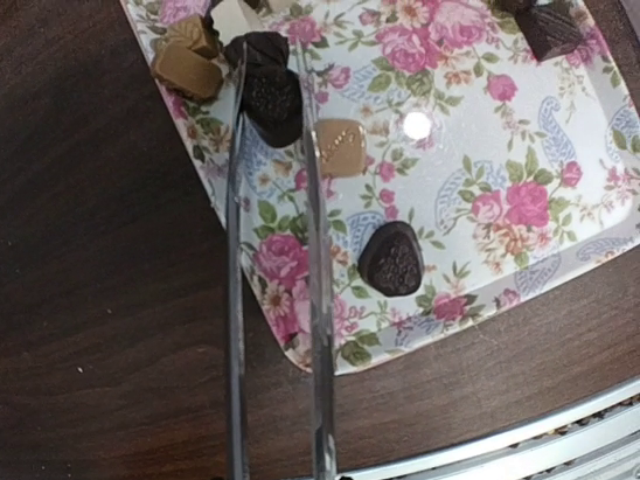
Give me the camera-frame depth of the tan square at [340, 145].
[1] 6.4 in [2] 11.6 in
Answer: 1
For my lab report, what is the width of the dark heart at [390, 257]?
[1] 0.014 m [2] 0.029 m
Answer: 2
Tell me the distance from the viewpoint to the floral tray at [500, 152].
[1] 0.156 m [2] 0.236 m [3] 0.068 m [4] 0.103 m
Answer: 1
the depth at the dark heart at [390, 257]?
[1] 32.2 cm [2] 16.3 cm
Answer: 2
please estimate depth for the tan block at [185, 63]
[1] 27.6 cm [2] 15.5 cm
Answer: 2
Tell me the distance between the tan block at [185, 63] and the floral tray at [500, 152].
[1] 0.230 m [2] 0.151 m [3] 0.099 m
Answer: 2
